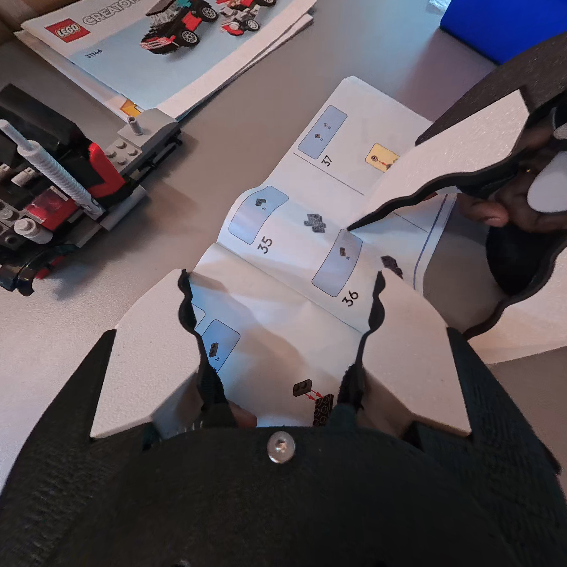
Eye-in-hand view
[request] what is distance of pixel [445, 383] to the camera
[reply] It's roughly 0.066 meters from the lens.
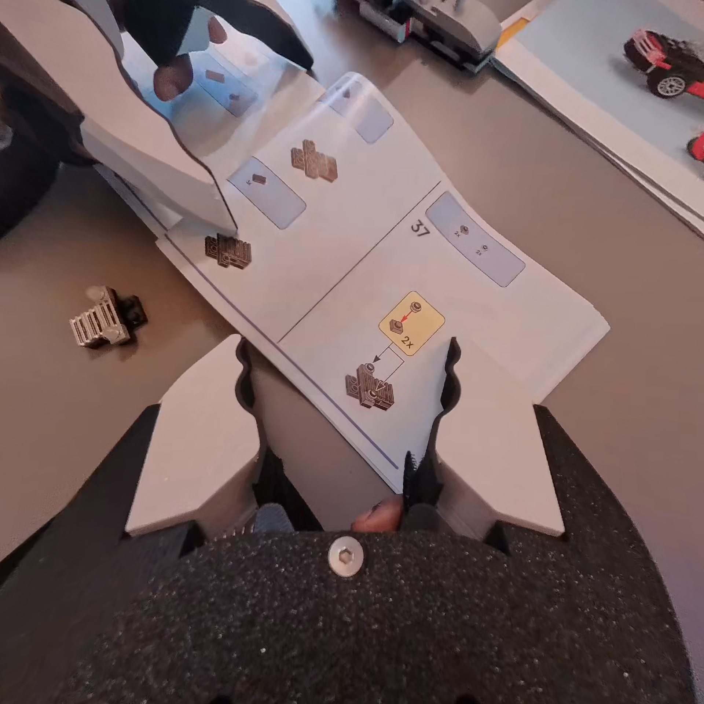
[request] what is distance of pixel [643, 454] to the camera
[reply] It's roughly 0.128 meters from the lens.
